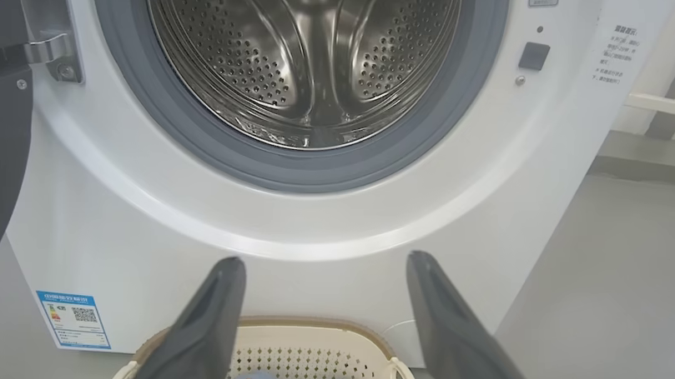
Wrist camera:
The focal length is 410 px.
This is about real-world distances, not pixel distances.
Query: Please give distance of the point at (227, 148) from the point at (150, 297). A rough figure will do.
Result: It's about 9 inches.
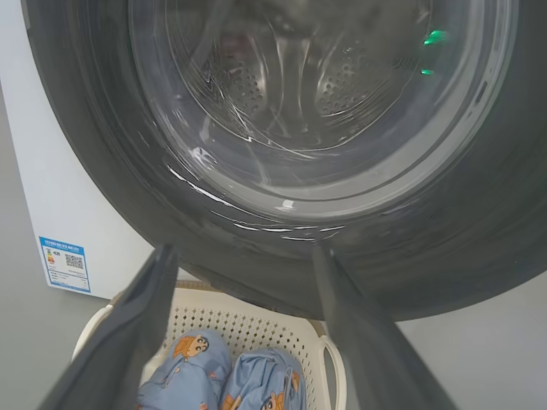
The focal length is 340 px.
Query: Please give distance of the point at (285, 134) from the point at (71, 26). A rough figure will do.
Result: It's about 9 inches.
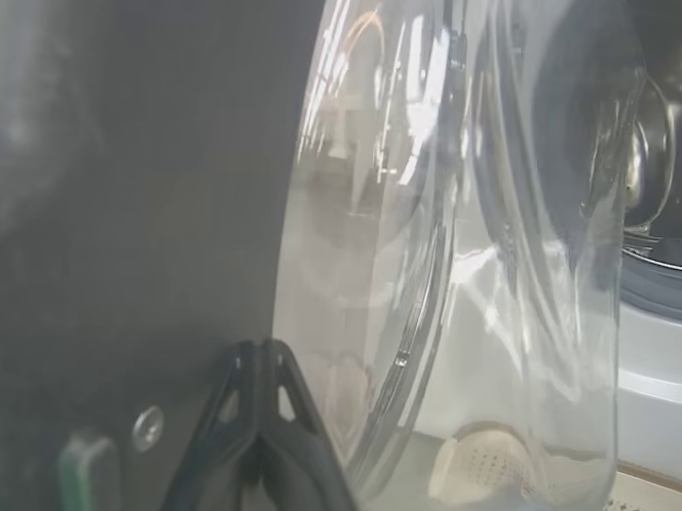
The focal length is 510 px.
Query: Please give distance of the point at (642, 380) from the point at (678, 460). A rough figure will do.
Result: It's about 4 inches.
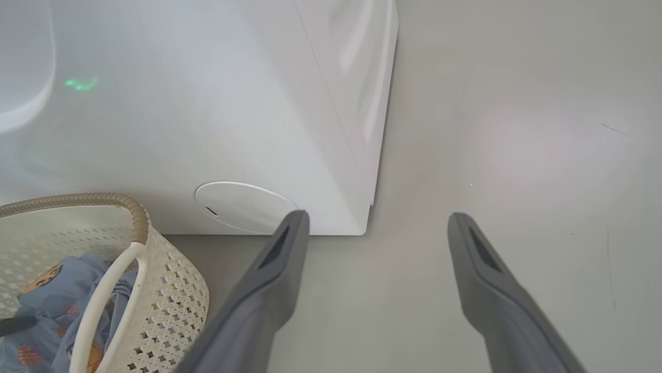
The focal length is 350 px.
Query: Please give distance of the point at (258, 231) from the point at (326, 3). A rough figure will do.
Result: It's about 9 inches.
